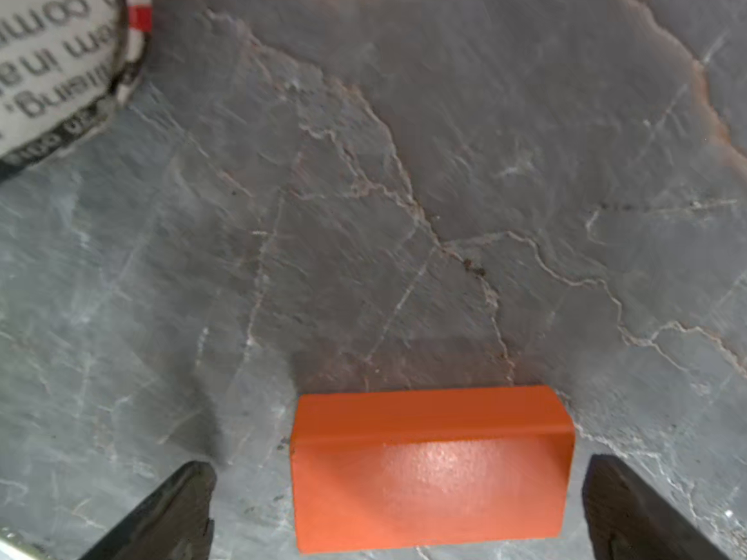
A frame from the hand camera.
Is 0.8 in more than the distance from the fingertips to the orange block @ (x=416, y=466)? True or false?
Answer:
true
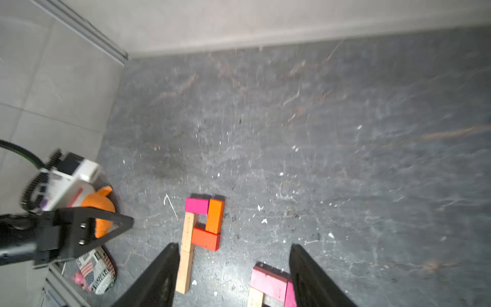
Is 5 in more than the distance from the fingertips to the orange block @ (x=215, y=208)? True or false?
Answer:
false
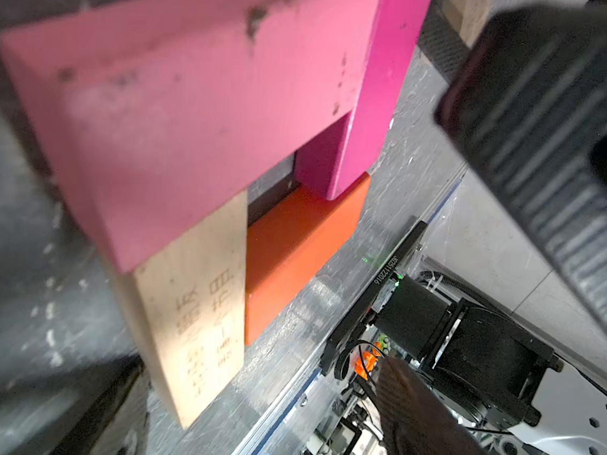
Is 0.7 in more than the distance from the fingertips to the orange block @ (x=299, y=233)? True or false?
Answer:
false
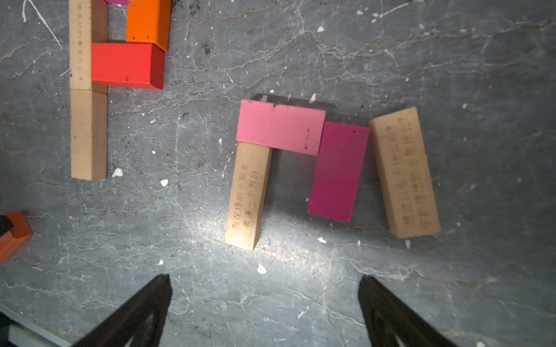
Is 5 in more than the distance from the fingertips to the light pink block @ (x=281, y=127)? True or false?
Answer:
true
